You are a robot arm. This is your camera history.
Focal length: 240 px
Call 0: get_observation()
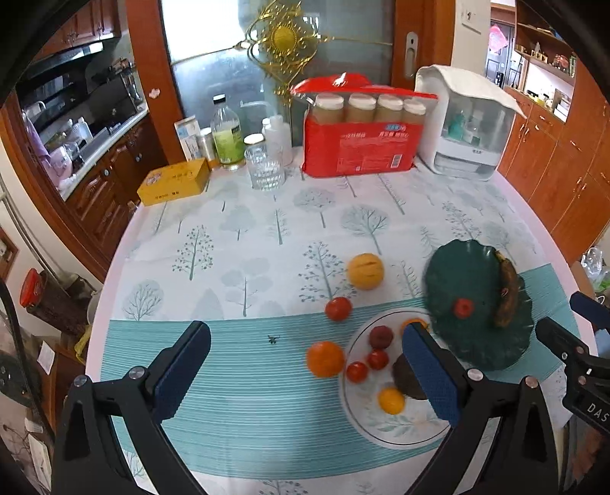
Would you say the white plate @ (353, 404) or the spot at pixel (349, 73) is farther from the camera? The spot at pixel (349, 73).
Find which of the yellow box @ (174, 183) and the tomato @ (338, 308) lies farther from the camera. The yellow box.
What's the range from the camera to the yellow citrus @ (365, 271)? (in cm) ~30.9 cm.
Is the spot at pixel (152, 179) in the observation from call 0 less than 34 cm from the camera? Nope.
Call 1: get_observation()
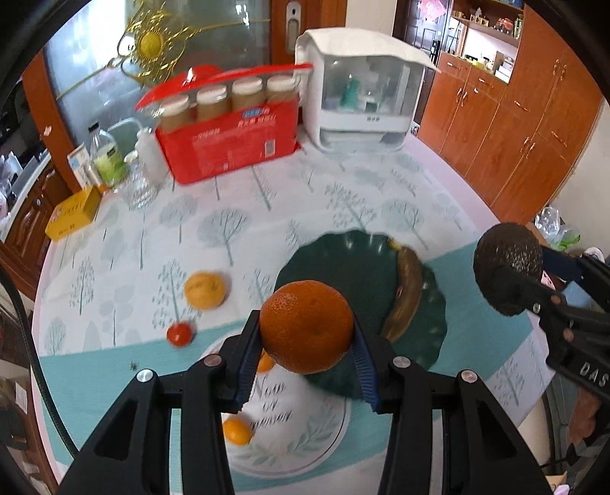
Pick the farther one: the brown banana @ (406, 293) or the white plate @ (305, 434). The brown banana.
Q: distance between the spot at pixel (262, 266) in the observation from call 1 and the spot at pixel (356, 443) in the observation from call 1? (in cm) ~27.9 cm.
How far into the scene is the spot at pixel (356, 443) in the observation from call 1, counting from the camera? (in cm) ~21.3 cm.
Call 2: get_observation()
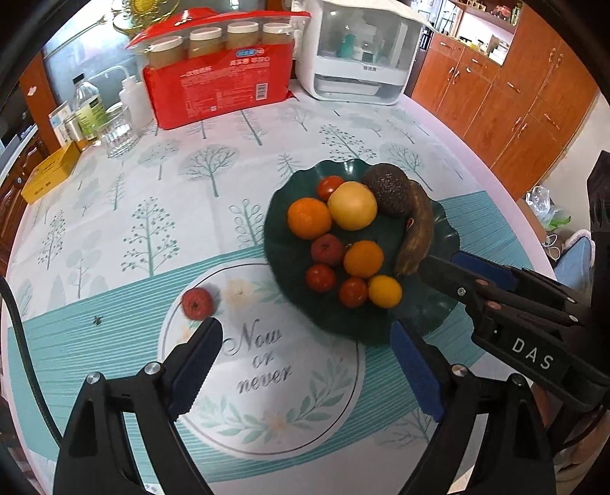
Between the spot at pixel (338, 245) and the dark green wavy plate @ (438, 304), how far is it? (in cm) ~12.4 cm.
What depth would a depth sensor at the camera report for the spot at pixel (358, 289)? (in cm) ~21.1 cm.
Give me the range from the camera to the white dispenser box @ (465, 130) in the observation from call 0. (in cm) ~42.4 cm.
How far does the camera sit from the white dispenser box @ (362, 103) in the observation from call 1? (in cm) ~41.7 cm.
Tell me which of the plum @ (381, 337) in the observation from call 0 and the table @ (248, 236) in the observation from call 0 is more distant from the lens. The table.
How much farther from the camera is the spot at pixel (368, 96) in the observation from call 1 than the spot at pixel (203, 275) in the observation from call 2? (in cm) 17.4 cm.
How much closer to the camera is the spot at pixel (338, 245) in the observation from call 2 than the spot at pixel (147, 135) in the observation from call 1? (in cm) 15.6 cm.
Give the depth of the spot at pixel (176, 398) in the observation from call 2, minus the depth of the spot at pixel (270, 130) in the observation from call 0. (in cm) -42.4 cm.
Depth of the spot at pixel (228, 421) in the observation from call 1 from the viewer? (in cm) ~20.9 cm.
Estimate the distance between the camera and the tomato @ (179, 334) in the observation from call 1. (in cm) ~25.8 cm.
